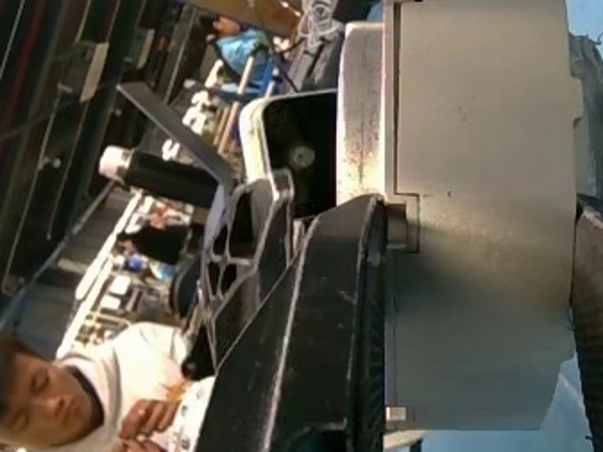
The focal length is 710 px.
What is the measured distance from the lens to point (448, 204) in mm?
91

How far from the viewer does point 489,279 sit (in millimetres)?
91

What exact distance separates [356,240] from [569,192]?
1.18 inches

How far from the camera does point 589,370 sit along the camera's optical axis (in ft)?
0.274

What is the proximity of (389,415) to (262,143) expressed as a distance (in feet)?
0.388

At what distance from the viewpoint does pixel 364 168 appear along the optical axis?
107 mm

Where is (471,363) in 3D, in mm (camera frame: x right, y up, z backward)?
(23, -19, -97)

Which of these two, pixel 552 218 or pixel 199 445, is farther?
pixel 552 218

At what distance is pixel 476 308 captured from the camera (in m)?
0.093

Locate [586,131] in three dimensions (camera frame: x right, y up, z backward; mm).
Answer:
(43, 14, -101)

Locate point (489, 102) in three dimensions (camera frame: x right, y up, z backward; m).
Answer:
(0.025, 0.017, -0.092)

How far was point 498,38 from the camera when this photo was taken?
9.5 centimetres

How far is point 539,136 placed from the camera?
9.1 centimetres

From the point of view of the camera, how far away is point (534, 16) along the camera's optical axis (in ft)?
0.313

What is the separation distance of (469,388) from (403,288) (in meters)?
0.019

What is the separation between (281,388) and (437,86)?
0.159 ft

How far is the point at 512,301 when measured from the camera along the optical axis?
9.2 cm

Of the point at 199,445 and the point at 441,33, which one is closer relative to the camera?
the point at 199,445

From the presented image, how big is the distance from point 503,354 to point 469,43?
43 mm

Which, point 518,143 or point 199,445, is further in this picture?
point 518,143

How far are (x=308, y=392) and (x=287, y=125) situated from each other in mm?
149
